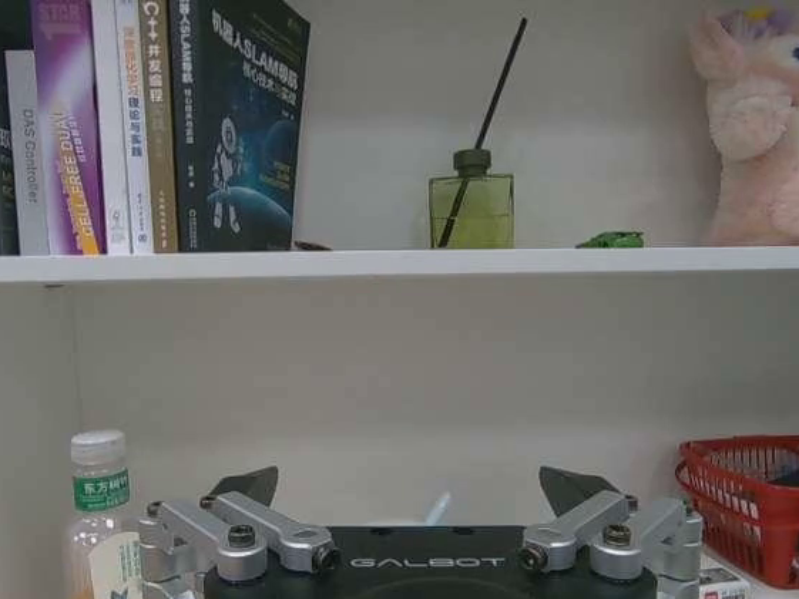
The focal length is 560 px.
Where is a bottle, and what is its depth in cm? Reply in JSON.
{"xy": [484, 216], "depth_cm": 59.5}
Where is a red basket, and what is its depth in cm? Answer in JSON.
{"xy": [772, 529], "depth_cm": 56.1}
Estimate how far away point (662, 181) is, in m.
0.68
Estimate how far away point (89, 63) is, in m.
0.44
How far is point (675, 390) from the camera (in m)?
0.71
